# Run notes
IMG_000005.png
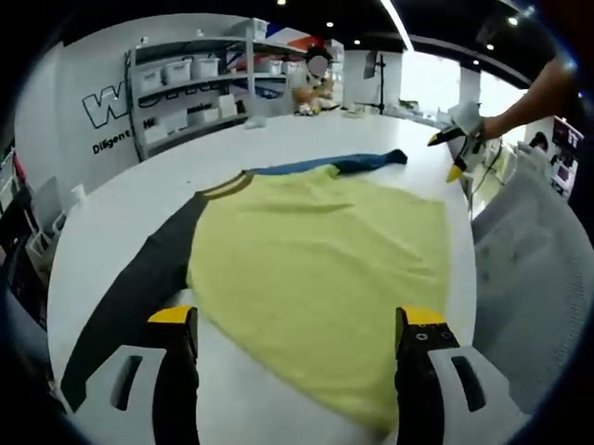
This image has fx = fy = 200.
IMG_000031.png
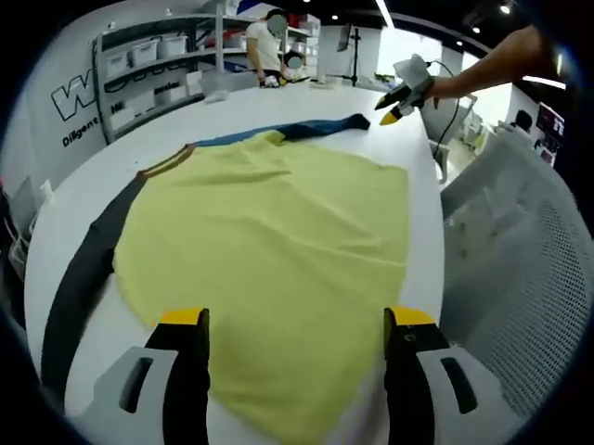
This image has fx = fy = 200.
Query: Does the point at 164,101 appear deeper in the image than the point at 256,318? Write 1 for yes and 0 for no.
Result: 1
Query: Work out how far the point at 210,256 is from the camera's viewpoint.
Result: Roughly 16.4 centimetres.
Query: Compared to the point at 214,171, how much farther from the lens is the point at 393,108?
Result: 9.8 centimetres, approximately.
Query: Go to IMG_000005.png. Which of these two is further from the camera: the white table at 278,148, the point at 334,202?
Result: My answer is the white table at 278,148.
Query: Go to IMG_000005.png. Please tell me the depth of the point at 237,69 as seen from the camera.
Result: About 226.3 centimetres from the camera.
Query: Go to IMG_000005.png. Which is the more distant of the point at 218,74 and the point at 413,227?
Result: My answer is the point at 218,74.
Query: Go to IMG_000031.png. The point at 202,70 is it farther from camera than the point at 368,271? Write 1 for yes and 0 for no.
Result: 1
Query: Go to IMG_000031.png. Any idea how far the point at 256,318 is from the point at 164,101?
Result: roughly 258.5 centimetres
